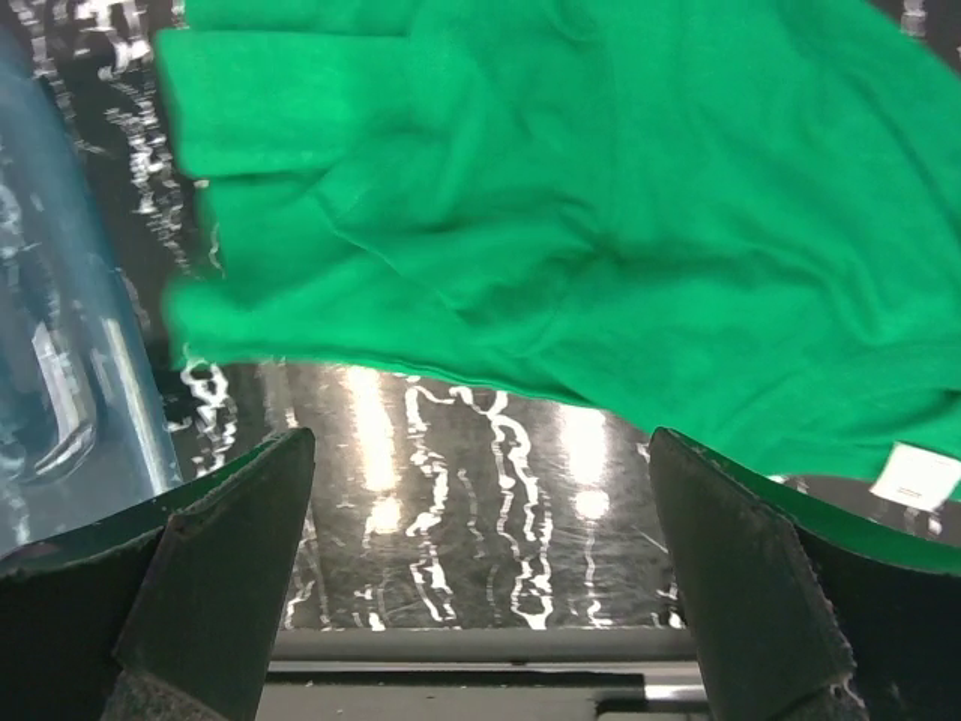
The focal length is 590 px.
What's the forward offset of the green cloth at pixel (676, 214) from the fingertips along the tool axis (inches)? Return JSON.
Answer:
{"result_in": 6.4}
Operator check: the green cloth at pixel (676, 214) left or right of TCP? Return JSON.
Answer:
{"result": "right"}
